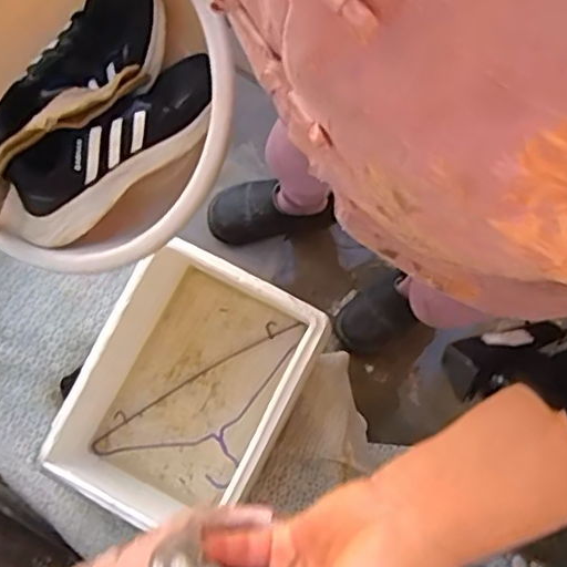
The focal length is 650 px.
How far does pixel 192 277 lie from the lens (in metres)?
1.097

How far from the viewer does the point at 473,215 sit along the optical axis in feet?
0.741

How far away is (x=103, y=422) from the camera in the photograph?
1.053 metres

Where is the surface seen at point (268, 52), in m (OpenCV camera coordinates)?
(-0.006, -0.100, 0.285)

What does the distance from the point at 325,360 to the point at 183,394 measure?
0.249m

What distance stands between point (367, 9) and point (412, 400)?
1093 mm

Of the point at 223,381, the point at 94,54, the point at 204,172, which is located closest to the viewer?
the point at 204,172

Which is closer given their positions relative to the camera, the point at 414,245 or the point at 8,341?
the point at 414,245

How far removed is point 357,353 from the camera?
1.231 m

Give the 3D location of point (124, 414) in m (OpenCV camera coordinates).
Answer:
(-0.259, 0.215, 1.059)

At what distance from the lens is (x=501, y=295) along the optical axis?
0.482 meters

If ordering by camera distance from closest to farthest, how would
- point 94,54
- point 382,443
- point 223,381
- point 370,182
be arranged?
point 370,182
point 94,54
point 223,381
point 382,443

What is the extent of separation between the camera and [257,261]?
132.2 centimetres

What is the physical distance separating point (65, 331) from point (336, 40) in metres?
1.032

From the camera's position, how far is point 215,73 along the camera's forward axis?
1.873ft

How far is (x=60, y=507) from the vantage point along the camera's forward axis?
41.47 inches

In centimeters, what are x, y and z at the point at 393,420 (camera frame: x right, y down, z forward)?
(21.7, 27.0, 125.8)

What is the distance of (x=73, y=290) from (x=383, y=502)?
3.156 ft

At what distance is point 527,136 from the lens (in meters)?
0.192

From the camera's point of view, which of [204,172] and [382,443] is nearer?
[204,172]

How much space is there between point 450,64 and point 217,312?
35.89 inches

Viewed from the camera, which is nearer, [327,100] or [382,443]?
[327,100]

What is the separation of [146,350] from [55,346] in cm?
18.3
